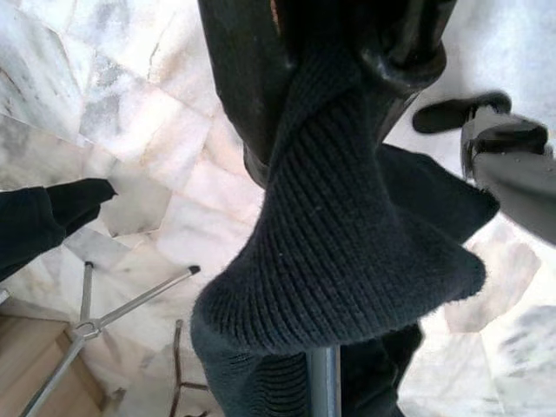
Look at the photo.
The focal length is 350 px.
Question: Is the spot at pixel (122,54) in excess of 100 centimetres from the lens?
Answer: no

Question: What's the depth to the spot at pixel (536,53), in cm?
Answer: 63.7 centimetres

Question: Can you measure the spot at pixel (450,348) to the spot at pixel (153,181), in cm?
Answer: 103.7 centimetres

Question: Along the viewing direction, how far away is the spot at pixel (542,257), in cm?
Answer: 85.5 centimetres

